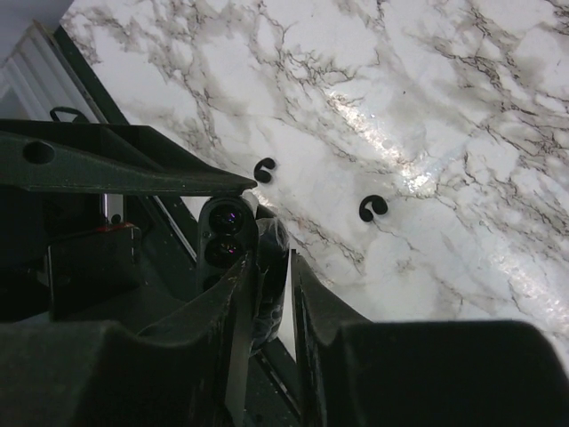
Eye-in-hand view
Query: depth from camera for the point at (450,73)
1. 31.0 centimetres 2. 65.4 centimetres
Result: 1. 31.0 centimetres
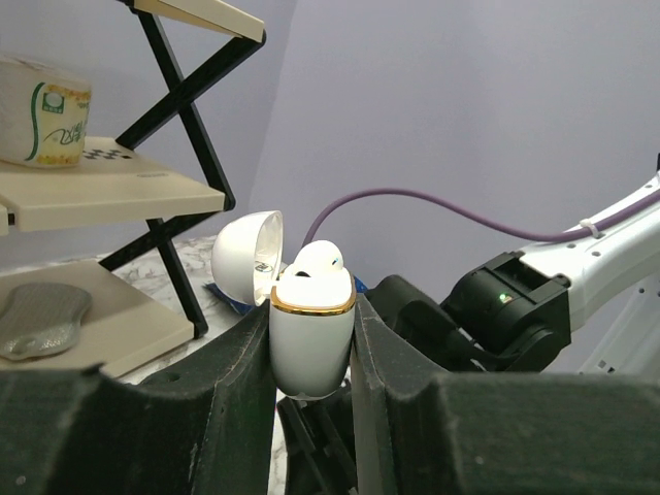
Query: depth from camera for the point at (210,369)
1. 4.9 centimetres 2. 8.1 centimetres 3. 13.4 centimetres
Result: 2. 8.1 centimetres
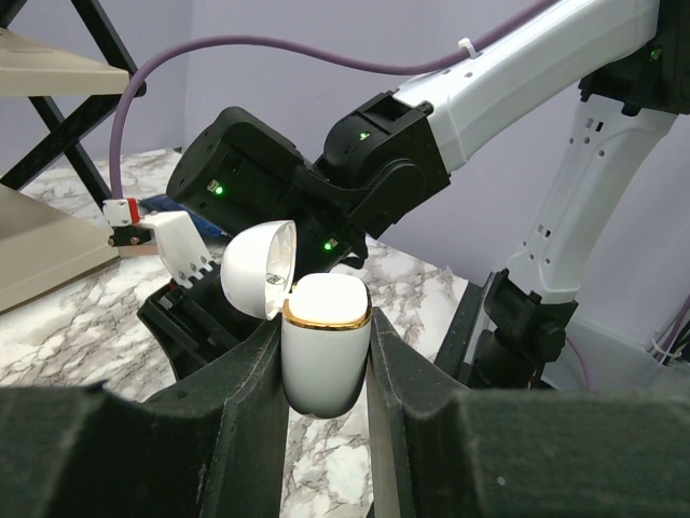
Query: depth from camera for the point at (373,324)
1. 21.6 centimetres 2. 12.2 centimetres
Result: 2. 12.2 centimetres
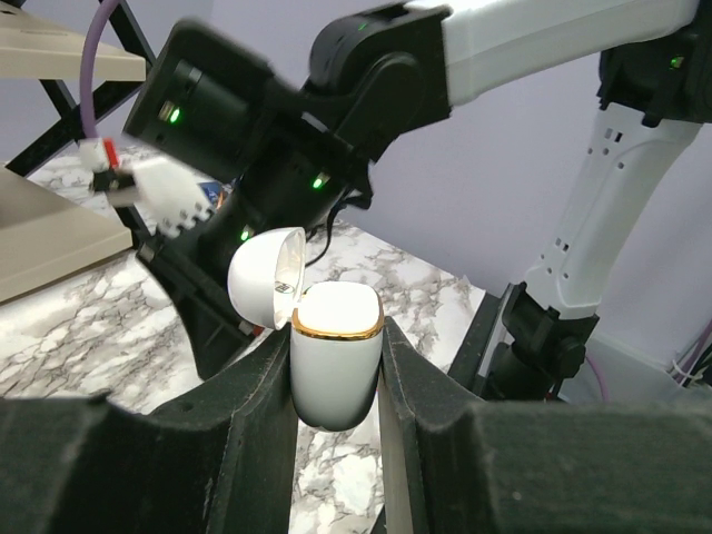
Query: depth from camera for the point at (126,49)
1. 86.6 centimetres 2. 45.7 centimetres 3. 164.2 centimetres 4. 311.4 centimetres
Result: 2. 45.7 centimetres
